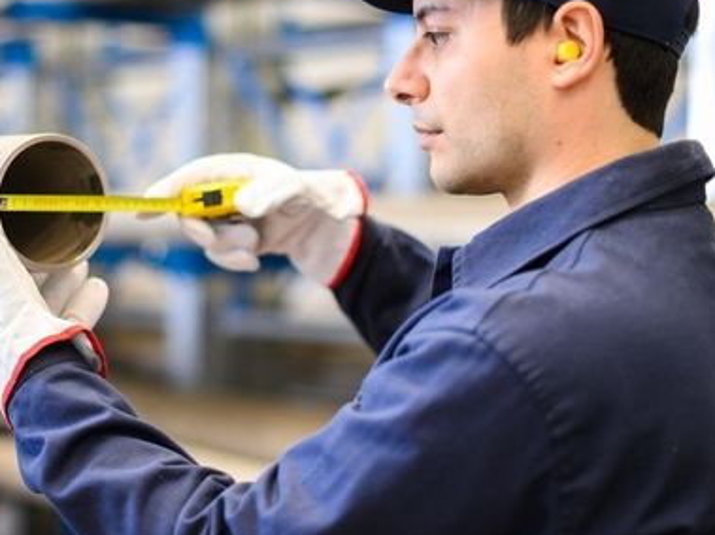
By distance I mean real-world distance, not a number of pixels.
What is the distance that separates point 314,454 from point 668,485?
0.27 metres

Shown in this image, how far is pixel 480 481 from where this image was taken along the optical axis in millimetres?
992

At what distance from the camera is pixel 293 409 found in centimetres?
301

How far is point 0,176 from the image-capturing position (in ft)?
4.06

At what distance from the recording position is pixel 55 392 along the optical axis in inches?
44.7

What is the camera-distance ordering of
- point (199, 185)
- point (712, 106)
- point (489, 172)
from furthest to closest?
point (712, 106) → point (199, 185) → point (489, 172)

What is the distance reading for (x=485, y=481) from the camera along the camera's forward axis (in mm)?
993

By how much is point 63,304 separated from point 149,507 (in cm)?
34

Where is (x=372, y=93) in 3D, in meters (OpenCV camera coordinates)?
(0.04, -0.52, 4.11)

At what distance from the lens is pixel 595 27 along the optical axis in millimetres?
1120

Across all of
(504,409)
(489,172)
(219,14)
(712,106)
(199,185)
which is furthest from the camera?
(219,14)

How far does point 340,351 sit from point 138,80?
258 centimetres

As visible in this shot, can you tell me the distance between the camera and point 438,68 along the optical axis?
1192 mm

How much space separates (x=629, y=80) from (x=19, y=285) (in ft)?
1.84

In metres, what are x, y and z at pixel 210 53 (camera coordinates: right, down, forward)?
(-0.38, -0.55, 3.49)

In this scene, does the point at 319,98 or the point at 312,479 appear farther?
the point at 319,98

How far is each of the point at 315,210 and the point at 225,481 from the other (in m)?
0.63

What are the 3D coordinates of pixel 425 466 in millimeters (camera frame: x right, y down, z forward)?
(49, 143, 990)

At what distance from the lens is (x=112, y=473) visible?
3.57 feet

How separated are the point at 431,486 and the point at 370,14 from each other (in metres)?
3.41

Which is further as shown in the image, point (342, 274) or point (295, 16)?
point (295, 16)

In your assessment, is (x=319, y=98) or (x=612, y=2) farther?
(x=319, y=98)

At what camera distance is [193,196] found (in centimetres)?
158
